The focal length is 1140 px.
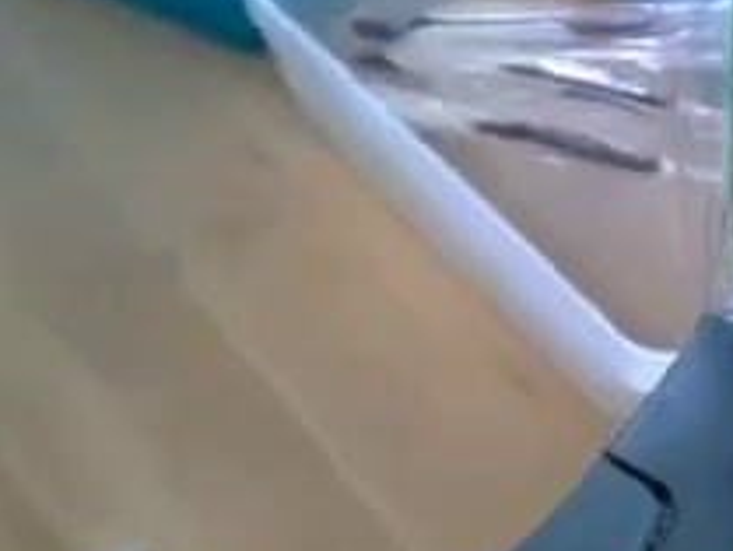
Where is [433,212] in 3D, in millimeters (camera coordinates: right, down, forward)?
(20, -18, 337)

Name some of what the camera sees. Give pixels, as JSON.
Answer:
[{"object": "clear bin", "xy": [492, 54]}]

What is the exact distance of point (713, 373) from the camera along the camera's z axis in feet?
0.281

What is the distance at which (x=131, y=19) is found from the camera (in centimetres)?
42.2

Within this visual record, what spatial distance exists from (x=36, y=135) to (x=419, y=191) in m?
0.136

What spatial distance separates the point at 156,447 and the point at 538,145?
141mm

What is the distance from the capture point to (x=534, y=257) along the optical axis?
0.285m

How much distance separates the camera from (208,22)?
402 mm

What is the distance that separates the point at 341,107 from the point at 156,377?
0.302 feet

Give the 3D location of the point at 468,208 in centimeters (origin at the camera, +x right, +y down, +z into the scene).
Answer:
(2.7, -1.7, 30.2)

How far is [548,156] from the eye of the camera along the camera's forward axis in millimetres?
365

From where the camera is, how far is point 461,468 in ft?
1.080

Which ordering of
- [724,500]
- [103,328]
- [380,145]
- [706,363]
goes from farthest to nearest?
[103,328]
[380,145]
[706,363]
[724,500]

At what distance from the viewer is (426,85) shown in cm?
37.2

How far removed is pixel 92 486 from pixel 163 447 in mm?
19

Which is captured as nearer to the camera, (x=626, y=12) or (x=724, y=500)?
(x=724, y=500)

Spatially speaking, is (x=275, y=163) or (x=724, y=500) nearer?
(x=724, y=500)

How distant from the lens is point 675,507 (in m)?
0.066
